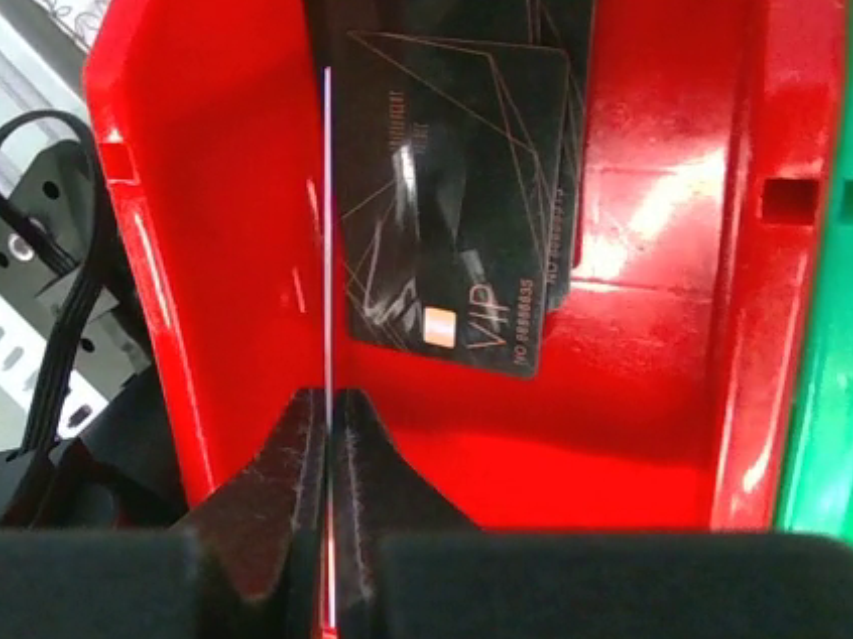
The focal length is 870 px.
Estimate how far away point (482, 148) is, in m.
0.202
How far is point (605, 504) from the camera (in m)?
0.230
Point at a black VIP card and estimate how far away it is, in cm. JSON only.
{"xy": [448, 125], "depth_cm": 20.3}
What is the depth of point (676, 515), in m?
0.221
